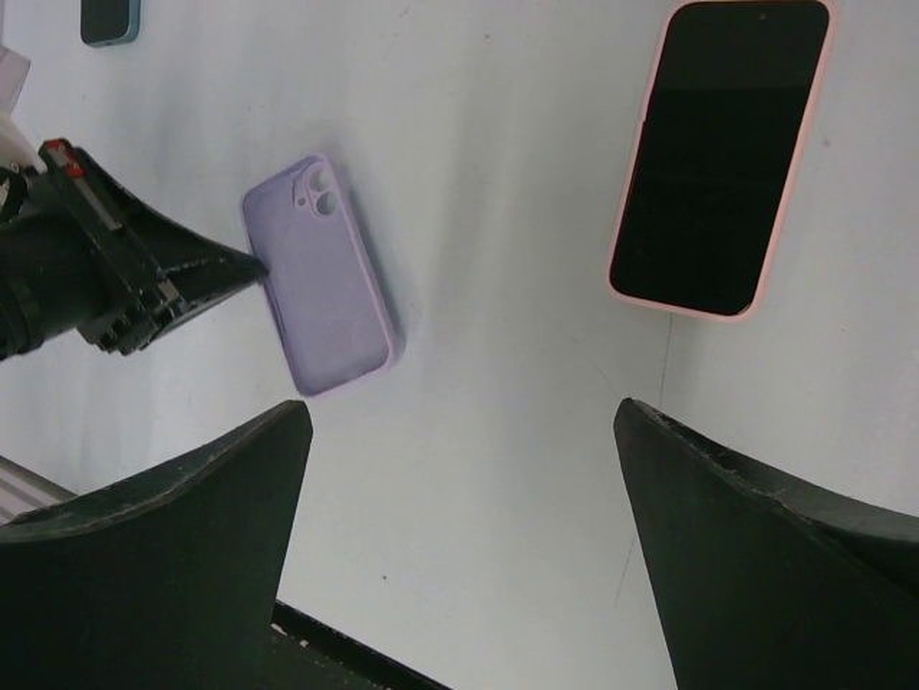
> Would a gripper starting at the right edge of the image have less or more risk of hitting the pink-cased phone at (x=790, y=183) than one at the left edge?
more
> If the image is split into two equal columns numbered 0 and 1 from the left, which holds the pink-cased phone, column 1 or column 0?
column 1
